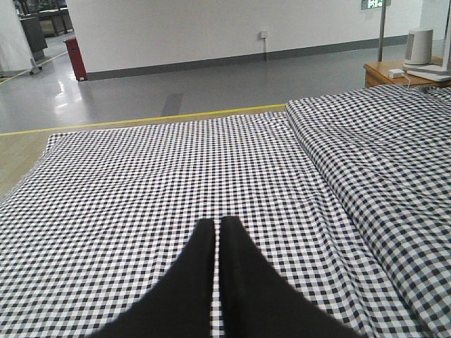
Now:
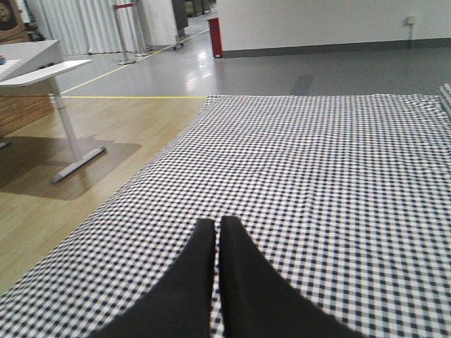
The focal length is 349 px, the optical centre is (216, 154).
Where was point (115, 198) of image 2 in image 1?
out of view
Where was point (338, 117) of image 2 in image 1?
[195, 147]
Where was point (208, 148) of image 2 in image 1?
[41, 209]
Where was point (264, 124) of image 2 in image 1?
[115, 165]
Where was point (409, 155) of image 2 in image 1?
[262, 184]
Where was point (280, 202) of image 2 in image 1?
[123, 276]
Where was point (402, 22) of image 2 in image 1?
[256, 37]
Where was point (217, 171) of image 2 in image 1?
[48, 243]
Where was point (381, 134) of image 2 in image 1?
[236, 162]
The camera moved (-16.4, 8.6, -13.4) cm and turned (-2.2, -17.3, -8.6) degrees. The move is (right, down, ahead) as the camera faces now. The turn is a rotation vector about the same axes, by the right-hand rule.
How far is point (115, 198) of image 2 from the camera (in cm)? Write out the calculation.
In image 1: out of view, so can't triangulate
Estimated depth ~ 106.4 cm
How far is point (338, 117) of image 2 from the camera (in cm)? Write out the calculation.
In image 1: (195, 147)
Lens distortion: small
Without the rotation = (195, 147) rotated by (2.2, 17.3, 8.6) degrees = (304, 138)
Disparity in x = 304 - 338 = -34 px
Pixels from centre = 304 - 216 = 88 px
Depth = (focal length * move right - pixels from centre * move ahead) / disparity = (349 * (-16.4) - 88 * (-13.4)) / (-34) = (-5723.6 - (-1179.2)) / (-34) = -4544.4 / (-34) = 133.7 cm
